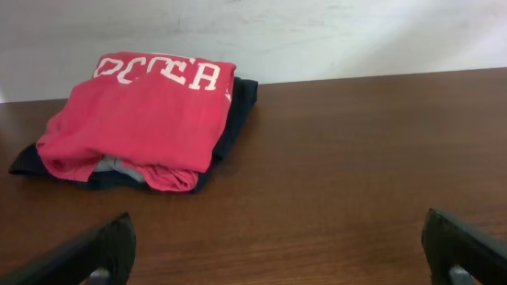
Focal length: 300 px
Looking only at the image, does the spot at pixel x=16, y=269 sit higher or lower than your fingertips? lower
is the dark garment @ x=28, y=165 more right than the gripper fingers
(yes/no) no
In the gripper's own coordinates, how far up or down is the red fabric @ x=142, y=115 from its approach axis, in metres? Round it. down by 0.07 meters
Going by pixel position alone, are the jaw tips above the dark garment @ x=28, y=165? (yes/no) no
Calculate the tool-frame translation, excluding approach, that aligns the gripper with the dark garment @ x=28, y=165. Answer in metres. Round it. left by 0.33 meters, then down by 0.15 meters
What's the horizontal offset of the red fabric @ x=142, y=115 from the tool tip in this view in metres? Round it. left by 0.16 meters
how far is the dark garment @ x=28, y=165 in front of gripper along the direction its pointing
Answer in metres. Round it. 0.25 meters
